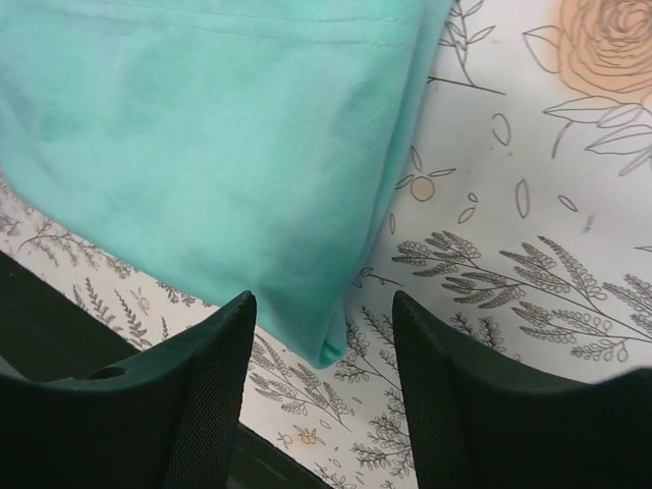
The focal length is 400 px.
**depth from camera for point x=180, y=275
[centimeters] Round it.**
Roughly 19 centimeters

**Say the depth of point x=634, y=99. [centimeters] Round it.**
Roughly 12 centimeters

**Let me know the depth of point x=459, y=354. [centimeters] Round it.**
Roughly 9 centimeters

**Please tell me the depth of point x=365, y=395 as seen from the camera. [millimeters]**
Roughly 190 millimeters

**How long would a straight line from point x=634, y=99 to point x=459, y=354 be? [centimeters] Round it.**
Roughly 9 centimeters

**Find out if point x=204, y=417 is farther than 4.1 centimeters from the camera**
Yes

